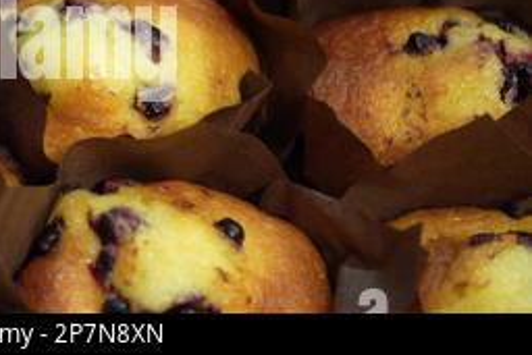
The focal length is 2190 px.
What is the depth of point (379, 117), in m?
0.627
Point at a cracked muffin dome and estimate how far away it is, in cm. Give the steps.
Pixel: (169, 256)
Endpoints: (32, 252), (323, 264)
Size in the image = √((323 − 32)² + (264 − 252)²) = 291 px
Real size ≈ 7.5 cm
Depth = focal length × real size / size in the image = 2190 × 7.5 / 291 = 56.4 cm
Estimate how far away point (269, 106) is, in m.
0.641
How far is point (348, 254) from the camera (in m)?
0.583
